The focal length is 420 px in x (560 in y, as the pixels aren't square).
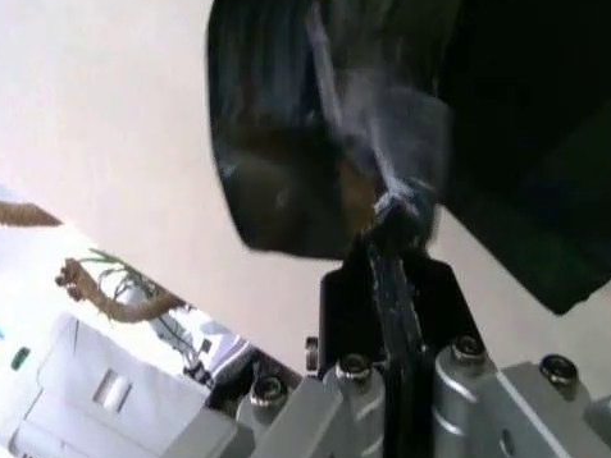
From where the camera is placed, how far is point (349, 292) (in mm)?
118

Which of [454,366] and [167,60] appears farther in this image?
[167,60]

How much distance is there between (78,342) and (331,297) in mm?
1179

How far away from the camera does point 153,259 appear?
2.066 feet

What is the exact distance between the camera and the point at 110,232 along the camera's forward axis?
62.7 centimetres

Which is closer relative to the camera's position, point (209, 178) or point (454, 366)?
point (454, 366)

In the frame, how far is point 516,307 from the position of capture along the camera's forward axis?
1.465 feet

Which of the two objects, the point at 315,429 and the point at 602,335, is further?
the point at 602,335

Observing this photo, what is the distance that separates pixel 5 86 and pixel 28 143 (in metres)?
0.067

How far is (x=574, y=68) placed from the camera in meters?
0.248

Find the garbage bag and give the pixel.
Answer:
[374, 134]

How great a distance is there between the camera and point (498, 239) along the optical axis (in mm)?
324

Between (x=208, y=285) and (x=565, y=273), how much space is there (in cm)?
47.0

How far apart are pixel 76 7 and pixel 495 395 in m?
0.474

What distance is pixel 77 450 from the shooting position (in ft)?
3.279

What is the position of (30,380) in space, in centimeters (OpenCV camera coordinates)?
(-66.4, 27.6, 102.2)

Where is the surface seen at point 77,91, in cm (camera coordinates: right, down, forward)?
(-25.8, -11.7, 48.9)

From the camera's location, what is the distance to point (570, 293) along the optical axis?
32.2cm
